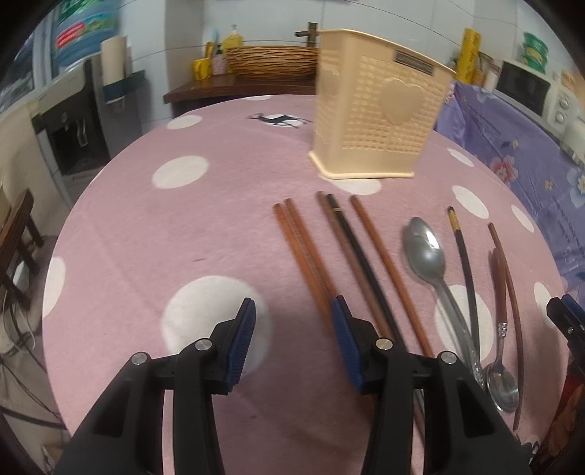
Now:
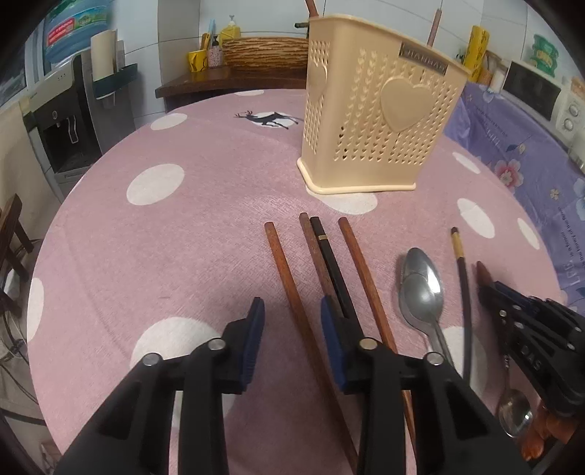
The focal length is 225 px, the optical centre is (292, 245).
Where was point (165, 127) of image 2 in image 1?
[181, 127]
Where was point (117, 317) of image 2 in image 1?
[149, 281]
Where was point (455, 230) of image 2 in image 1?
[451, 209]
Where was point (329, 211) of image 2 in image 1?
[341, 191]
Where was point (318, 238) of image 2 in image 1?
[334, 209]
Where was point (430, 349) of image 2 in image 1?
[438, 302]
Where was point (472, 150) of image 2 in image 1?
[468, 149]
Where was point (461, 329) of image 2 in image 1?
[464, 288]
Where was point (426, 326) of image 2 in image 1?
[433, 280]
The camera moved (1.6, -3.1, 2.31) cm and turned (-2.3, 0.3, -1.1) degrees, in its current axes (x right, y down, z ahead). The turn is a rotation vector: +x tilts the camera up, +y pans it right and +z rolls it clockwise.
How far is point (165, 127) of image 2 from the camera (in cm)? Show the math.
Same point in image 1: (181, 127)
Lens distortion: too large to triangulate
Depth: about 28.5 cm
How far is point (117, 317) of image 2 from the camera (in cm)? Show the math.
Same point in image 1: (149, 281)
Lens distortion: too large to triangulate
Depth: about 11.3 cm
